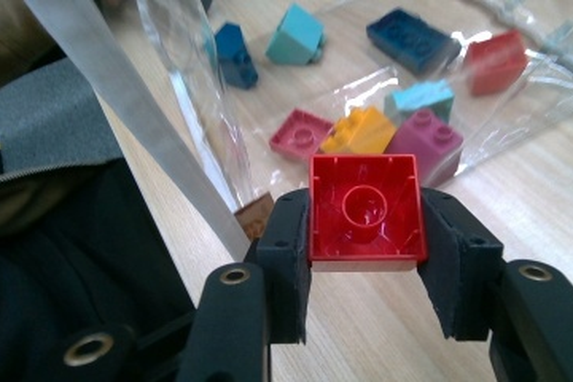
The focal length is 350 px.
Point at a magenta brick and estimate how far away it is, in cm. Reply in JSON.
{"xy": [427, 139], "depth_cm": 17.9}
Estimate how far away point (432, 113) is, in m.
0.19
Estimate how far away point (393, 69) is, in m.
0.25
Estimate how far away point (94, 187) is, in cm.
33.4
